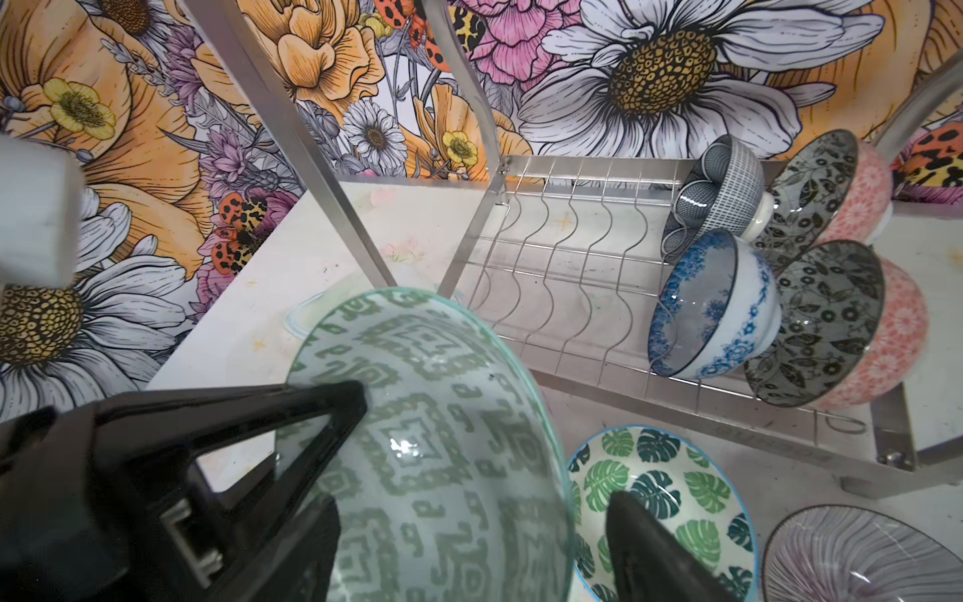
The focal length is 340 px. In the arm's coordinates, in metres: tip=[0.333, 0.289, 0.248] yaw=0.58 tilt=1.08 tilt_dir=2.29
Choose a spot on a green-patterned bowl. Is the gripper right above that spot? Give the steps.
Green-patterned bowl: at (640, 460)
Spot straight below the gripper: (497, 526)
Offset right in the image: about 0.093 m
Offset up in the image: about 0.054 m
Image right, in the arm's axes = (cos(yaw), sin(yaw)) = (cos(0.58), sin(0.58)) = (0.836, 0.548)
Image up, in the arm's axes = (-sin(yaw), cos(yaw)) = (-0.548, 0.836)
Move = offset right * image right + offset up * image up = 0.093 * (0.836, 0.548) + 0.054 * (-0.548, 0.836) = (0.048, 0.096) m
New position = tip + move = (0.333, 0.289) + (0.048, 0.096) = (0.381, 0.385) m
Length of the move = sqrt(0.048^2 + 0.096^2) = 0.107 m
Lined up (within 0.02 m)? 0.107 >= 0.02, so no
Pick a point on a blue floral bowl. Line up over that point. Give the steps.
Blue floral bowl: at (737, 327)
Spot straight below the gripper: (497, 526)
Offset right in the image: about 0.151 m
Offset up in the image: about 0.107 m
Image right, in the arm's axes = (cos(yaw), sin(yaw)) = (cos(0.58), sin(0.58)) = (0.836, 0.548)
Image up, in the arm's axes = (-sin(yaw), cos(yaw)) = (-0.548, 0.836)
Move = offset right * image right + offset up * image up = 0.151 * (0.836, 0.548) + 0.107 * (-0.548, 0.836) = (0.068, 0.172) m
New position = tip + move = (0.333, 0.289) + (0.068, 0.172) = (0.401, 0.461) m
Length of the move = sqrt(0.068^2 + 0.172^2) = 0.185 m
Lined up before moving (within 0.02 m)? 0.185 >= 0.02, so no
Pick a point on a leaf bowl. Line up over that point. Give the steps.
Leaf bowl: at (847, 345)
Spot straight below the gripper: (497, 526)
Offset right in the image: about 0.251 m
Offset up in the image: about 0.115 m
Image right, in the arm's axes = (cos(yaw), sin(yaw)) = (cos(0.58), sin(0.58)) = (0.836, 0.548)
Image up, in the arm's axes = (-sin(yaw), cos(yaw)) = (-0.548, 0.836)
Move = offset right * image right + offset up * image up = 0.251 * (0.836, 0.548) + 0.115 * (-0.548, 0.836) = (0.147, 0.234) m
New position = tip + move = (0.333, 0.289) + (0.147, 0.234) = (0.480, 0.523) m
Length of the move = sqrt(0.147^2 + 0.234^2) = 0.276 m
Lined up before moving (within 0.02 m)? 0.276 >= 0.02, so no
